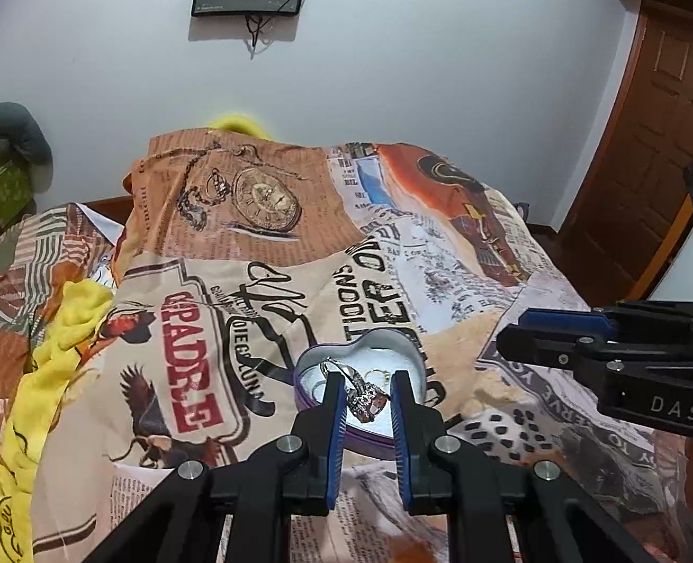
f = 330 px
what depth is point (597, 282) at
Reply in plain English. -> The camera is 1.55 m from point (597, 282).
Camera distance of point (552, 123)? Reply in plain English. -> It's 1.43 m away.
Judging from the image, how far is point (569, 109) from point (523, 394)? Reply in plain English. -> About 1.98 m apart.
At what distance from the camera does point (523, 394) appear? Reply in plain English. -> It's about 0.22 m away.
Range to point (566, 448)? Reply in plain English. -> I'd say 0.18 m.
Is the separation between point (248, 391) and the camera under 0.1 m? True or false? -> false
